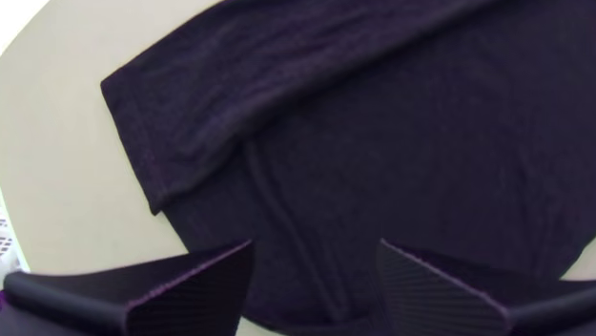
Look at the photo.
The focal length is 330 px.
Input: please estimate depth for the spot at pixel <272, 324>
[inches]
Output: 10.1 inches.
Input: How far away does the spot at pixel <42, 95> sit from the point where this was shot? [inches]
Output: 11.5 inches.
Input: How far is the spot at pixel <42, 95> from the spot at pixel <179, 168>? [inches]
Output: 8.7 inches.
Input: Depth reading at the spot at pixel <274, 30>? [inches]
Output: 10.7 inches.
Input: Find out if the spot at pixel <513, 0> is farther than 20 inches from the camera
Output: Nope.
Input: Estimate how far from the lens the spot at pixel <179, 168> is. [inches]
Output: 10.4 inches.
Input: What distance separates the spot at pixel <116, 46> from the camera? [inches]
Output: 11.5 inches.
